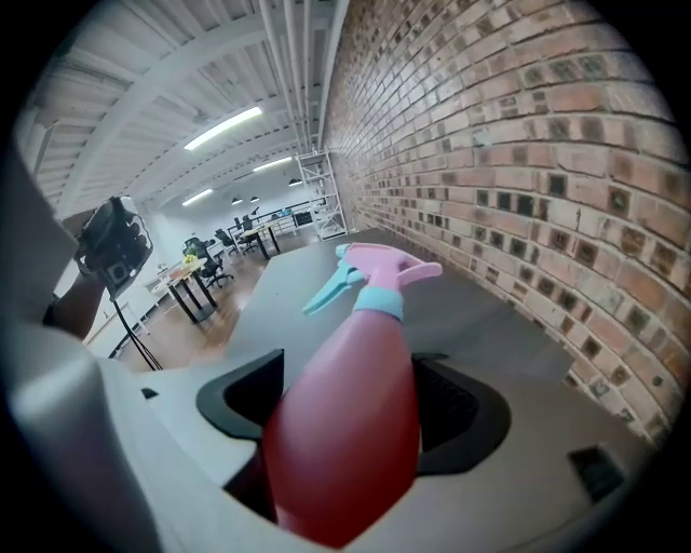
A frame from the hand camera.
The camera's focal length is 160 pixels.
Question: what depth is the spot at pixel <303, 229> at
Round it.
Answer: 5.61 m

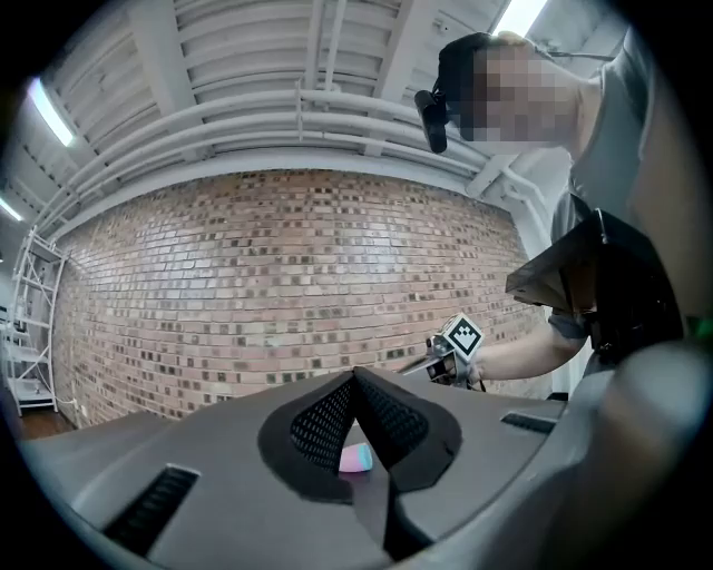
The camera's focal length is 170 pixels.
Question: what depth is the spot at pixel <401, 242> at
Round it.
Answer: 1.08 m

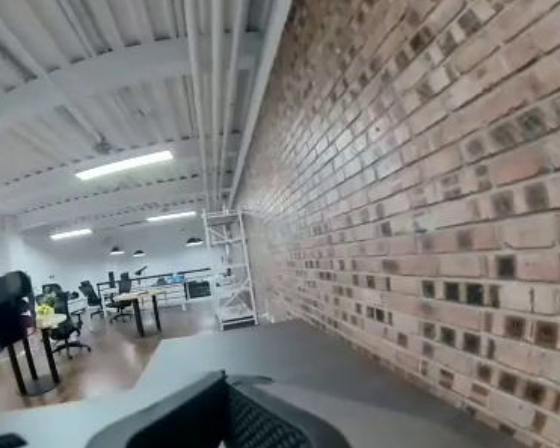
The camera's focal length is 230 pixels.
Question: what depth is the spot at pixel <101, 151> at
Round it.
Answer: 1.90 m

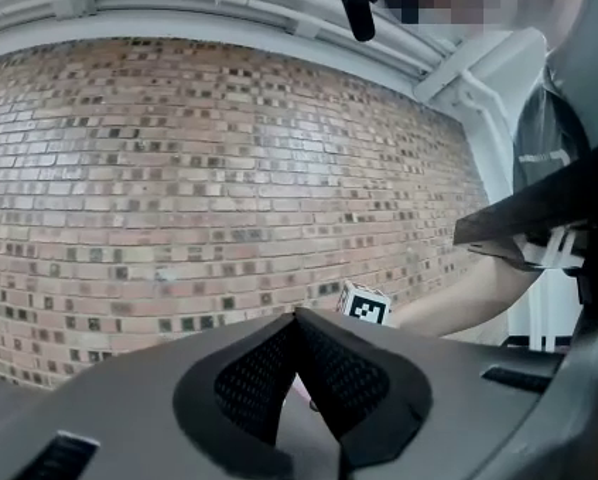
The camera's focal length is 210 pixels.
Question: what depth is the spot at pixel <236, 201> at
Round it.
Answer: 0.81 m

